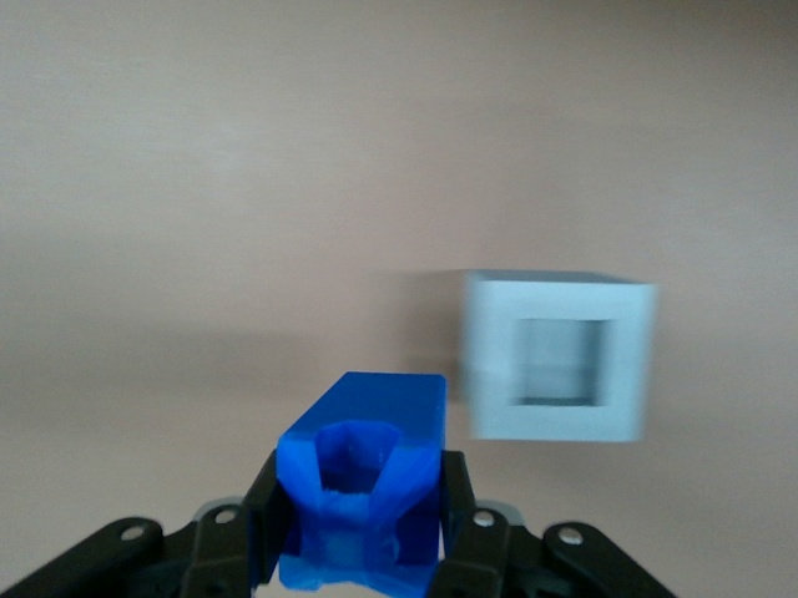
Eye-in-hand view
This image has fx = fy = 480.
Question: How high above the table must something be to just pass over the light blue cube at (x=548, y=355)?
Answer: Its top is 77 mm up.

